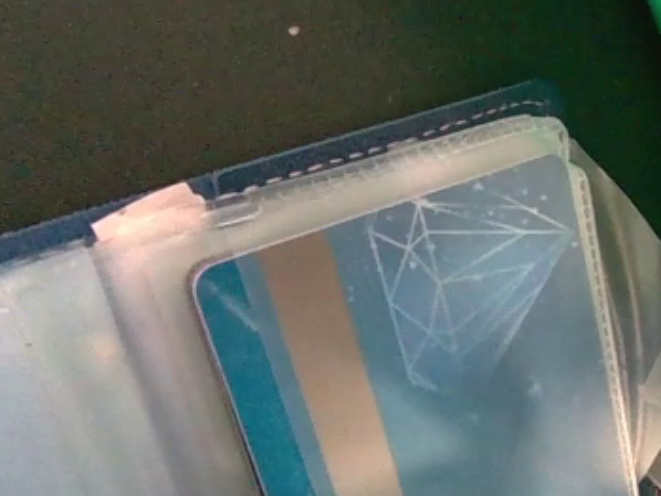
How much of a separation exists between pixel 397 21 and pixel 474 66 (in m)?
0.01

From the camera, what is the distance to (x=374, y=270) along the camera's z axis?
0.09 m

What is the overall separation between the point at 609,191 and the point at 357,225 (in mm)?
41

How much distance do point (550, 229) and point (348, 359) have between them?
0.04 meters

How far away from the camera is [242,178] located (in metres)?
0.09

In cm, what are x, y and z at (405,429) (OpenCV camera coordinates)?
(1.0, 2.4, 9.6)

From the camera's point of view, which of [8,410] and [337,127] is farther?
[337,127]

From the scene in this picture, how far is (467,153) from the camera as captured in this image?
99mm

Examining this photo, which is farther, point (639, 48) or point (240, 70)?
point (639, 48)

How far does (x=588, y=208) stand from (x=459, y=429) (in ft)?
0.12

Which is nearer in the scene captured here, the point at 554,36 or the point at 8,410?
the point at 8,410

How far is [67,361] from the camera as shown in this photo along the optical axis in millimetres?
79

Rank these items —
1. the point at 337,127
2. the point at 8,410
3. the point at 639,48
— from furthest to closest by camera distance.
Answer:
the point at 639,48 → the point at 337,127 → the point at 8,410

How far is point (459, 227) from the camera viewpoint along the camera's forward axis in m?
0.10

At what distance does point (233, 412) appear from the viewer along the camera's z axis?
0.09 meters

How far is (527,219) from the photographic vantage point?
102 millimetres

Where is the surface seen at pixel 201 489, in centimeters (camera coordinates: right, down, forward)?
(-1.5, 2.8, 8.5)

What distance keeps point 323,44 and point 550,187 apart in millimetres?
37

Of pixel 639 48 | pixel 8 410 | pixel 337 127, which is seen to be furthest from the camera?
pixel 639 48

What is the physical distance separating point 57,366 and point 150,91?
3.4cm

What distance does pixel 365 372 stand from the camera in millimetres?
93

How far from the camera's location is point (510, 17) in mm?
114

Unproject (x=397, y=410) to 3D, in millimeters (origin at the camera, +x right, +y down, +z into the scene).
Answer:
(9, 21, 95)
